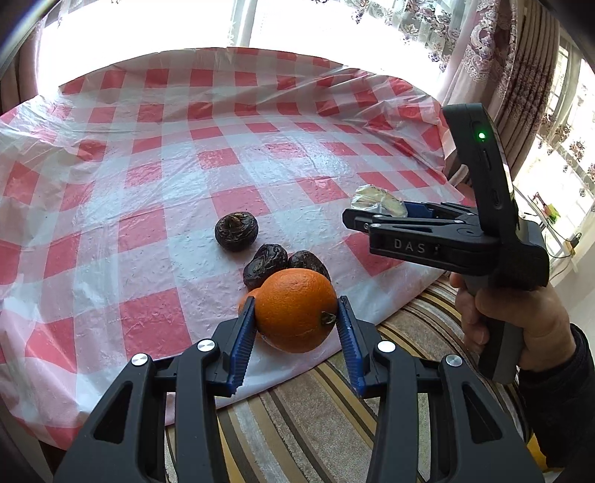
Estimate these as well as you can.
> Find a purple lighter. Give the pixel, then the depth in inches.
I don't see the purple lighter anywhere in the frame.
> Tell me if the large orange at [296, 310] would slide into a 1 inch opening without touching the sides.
no
